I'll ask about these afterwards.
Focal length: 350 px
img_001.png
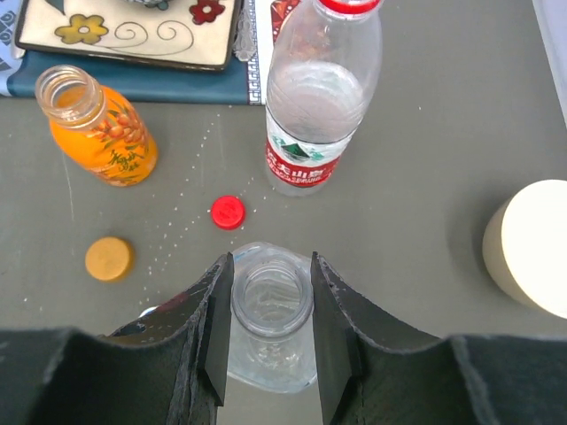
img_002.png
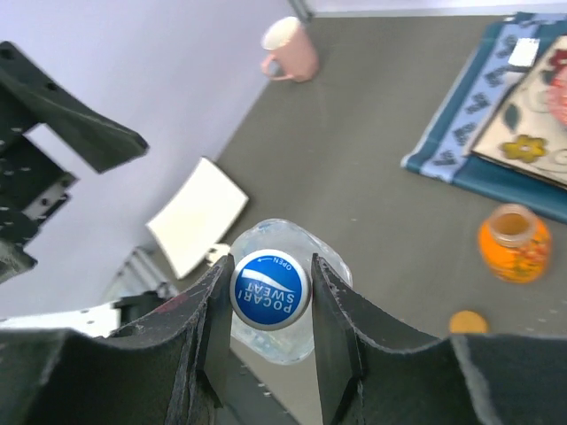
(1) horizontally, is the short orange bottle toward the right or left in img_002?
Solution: right
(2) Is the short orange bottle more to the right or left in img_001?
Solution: left
